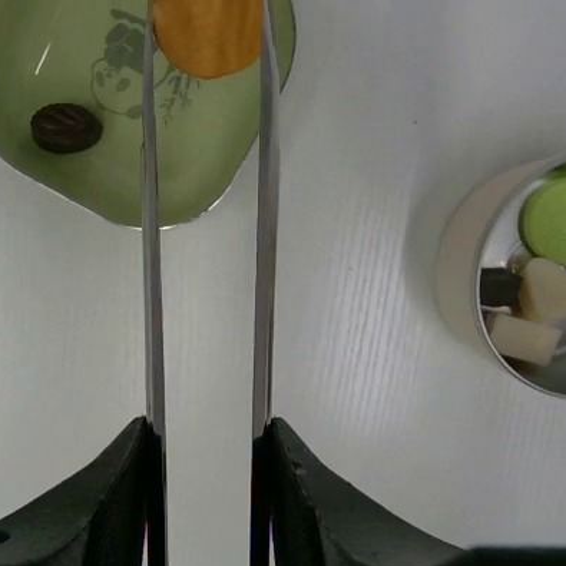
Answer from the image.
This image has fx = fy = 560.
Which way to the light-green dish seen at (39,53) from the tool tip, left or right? left
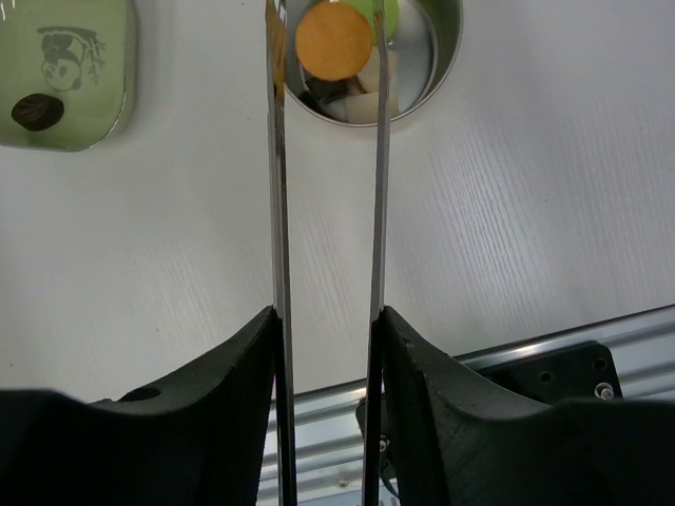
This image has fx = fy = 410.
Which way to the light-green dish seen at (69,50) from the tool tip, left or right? left
